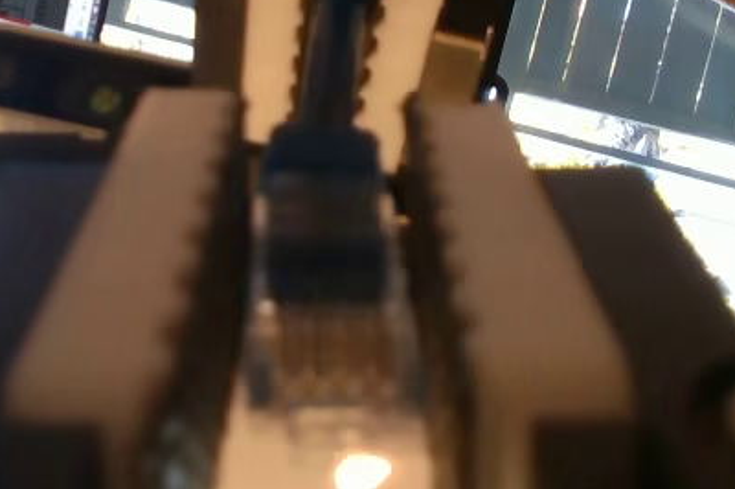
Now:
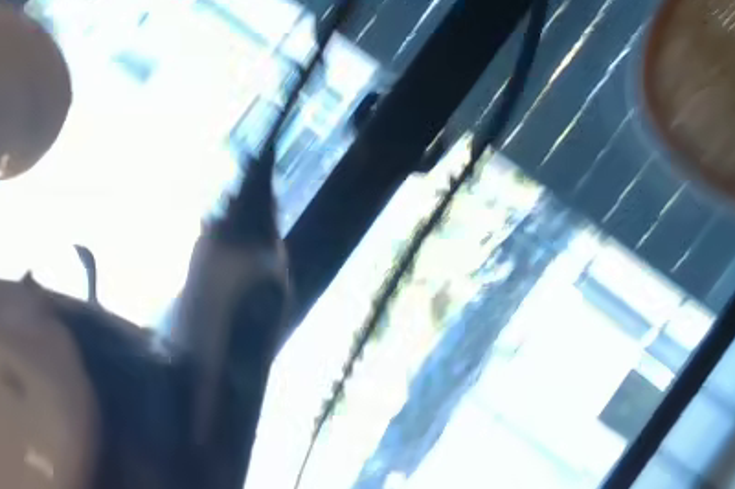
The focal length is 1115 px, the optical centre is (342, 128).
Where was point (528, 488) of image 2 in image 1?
hidden
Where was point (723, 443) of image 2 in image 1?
out of view
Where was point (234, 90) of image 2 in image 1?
hidden
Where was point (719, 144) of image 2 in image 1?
out of view
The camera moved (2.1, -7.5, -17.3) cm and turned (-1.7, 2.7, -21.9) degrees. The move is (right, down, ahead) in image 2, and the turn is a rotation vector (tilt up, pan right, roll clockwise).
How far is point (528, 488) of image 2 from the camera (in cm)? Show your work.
Same point in image 1: hidden, so can't triangulate
Depth by eye ≈ 255.9 cm
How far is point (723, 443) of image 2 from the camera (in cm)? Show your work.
Same point in image 1: out of view, so can't triangulate
Depth by eye ≈ 241.9 cm
